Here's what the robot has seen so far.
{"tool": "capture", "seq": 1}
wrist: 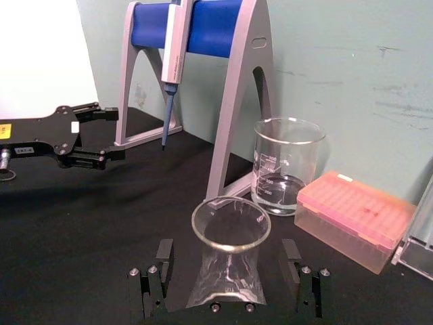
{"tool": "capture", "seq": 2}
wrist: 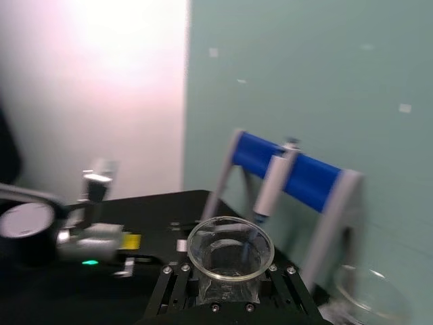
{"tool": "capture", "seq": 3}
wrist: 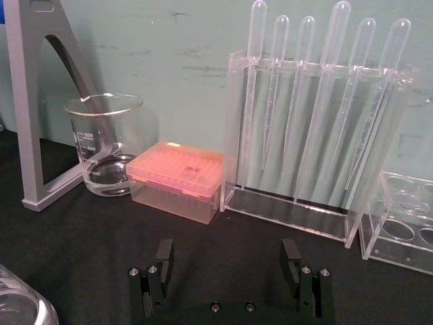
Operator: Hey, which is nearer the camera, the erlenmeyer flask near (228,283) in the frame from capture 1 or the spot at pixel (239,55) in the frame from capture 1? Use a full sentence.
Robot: In the comparison between the erlenmeyer flask near (228,283) in the frame from capture 1 and the spot at pixel (239,55) in the frame from capture 1, the closer to the camera is the erlenmeyer flask near (228,283) in the frame from capture 1.
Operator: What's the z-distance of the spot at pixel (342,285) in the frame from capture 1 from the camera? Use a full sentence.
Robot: The spot at pixel (342,285) in the frame from capture 1 appears at a camera distance of 28.3 centimeters.
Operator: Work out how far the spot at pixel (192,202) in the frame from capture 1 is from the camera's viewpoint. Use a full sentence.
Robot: The spot at pixel (192,202) in the frame from capture 1 has a depth from the camera of 40.7 centimeters.
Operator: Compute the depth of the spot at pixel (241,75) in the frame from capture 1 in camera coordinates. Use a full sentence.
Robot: The image puts the spot at pixel (241,75) in the frame from capture 1 at a depth of 32.4 centimeters.
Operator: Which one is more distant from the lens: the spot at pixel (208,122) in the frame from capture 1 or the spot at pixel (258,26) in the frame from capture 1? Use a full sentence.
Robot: Of the spot at pixel (208,122) in the frame from capture 1 and the spot at pixel (258,26) in the frame from capture 1, the camera is farther from the spot at pixel (208,122) in the frame from capture 1.
